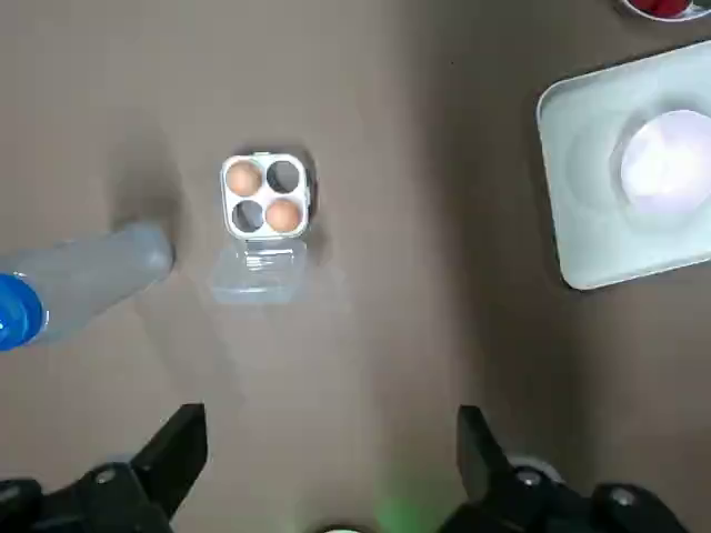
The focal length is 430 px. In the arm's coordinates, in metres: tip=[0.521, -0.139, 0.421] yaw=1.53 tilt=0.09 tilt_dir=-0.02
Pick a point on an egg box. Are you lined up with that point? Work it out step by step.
Egg box: pixel (264, 185)
Going straight down, the gripper lands at: (355, 241)
Error right in the picture ≈ -0.109 m
Error up in the picture ≈ 0.074 m
Picture right, in the arm's axes = (cos(yaw), sin(yaw)) = (cos(1.53), sin(1.53)) = (0.041, 0.999)
Picture up, in the arm's axes = (-sin(yaw), cos(yaw)) = (-0.999, 0.041)
Move = error right * picture right + error up * picture up = -0.109 * (0.041, 0.999) + 0.074 * (-0.999, 0.041) = (-0.078, -0.106) m
Target = tip + move = (0.521, -0.139) + (-0.078, -0.106) = (0.443, -0.245) m
Distance to move = sqrt((-0.078)^2 + (-0.106)^2) = 0.132 m
Lined up (within 0.02 m)? 0.132 >= 0.02, so no
